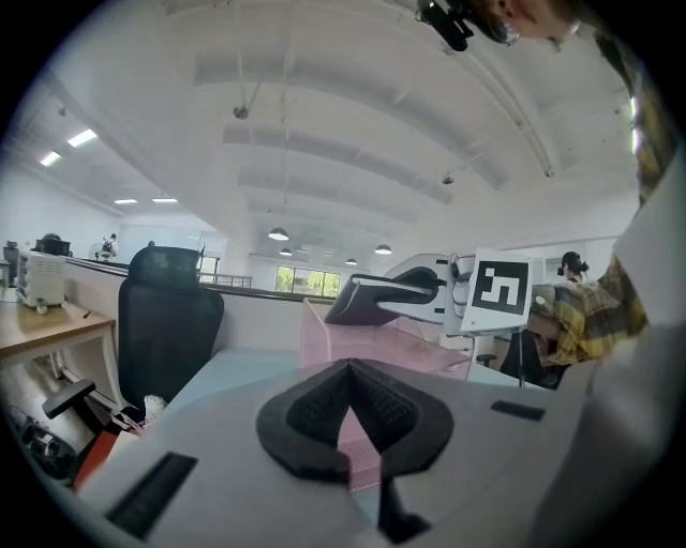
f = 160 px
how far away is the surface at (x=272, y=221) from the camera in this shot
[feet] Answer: Approx. 15.6 ft.
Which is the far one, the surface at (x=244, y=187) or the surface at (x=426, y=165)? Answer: The surface at (x=244, y=187).
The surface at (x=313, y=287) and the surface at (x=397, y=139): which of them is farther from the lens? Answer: The surface at (x=313, y=287).
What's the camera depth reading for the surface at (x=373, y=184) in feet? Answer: Approx. 11.1 ft.
